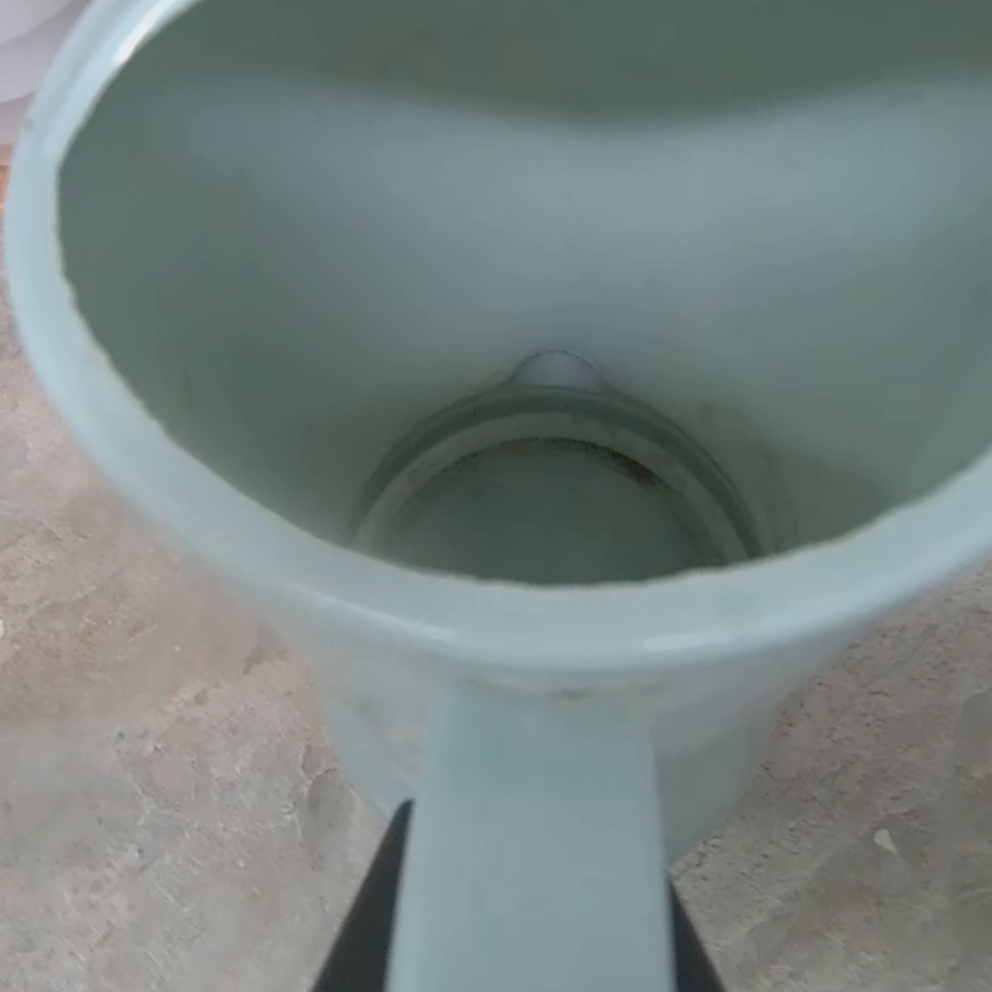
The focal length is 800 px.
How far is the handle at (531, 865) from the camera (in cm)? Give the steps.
Actual size ≈ 1.8 cm
Opposite edges: (405, 865), (663, 865)
Size in pixels = 663 − 405 = 258 px
Depth = focal length × actual size ÷ size in pixels = 800 × 1.8 ÷ 258 = 5.6 cm
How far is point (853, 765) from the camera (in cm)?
25.0
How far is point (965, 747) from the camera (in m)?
0.25
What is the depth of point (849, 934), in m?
0.23
